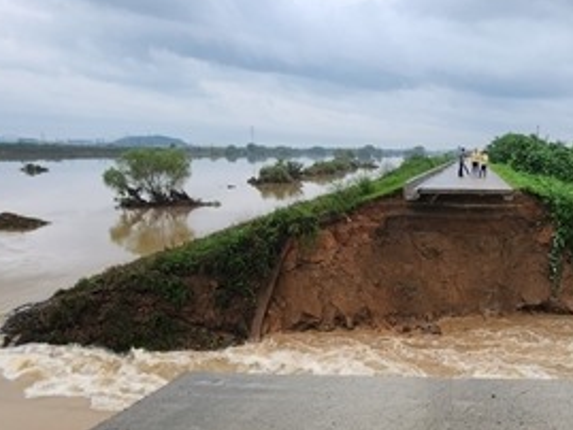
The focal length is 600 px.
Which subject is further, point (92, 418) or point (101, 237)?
point (101, 237)

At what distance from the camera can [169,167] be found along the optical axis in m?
42.9

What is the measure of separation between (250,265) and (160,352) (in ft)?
8.83

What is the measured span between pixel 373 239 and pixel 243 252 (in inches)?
131

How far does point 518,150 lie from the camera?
3547cm

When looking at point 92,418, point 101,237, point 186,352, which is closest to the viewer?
point 92,418

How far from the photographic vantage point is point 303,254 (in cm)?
1457

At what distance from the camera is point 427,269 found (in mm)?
14965

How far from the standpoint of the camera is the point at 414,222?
15244 mm

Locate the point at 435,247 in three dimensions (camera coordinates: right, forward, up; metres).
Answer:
(3.87, 15.05, -0.86)

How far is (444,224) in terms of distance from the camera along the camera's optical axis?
49.7 feet

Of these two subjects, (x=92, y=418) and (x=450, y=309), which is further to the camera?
(x=450, y=309)

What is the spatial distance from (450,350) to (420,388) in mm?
7833

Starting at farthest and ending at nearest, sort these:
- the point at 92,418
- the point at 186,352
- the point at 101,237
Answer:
the point at 101,237
the point at 186,352
the point at 92,418

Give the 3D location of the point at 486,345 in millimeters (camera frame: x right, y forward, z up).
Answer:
(4411, 12409, -2885)

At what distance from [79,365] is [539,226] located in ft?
36.2

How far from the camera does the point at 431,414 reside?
4.31 metres

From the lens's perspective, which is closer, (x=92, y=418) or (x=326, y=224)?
(x=92, y=418)

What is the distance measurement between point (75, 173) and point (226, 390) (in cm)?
7959

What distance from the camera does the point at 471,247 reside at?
15.0 metres

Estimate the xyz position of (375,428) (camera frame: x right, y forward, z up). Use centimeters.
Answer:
(64, 409, -153)

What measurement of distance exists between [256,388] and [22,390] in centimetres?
730

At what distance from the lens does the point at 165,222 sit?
1398 inches
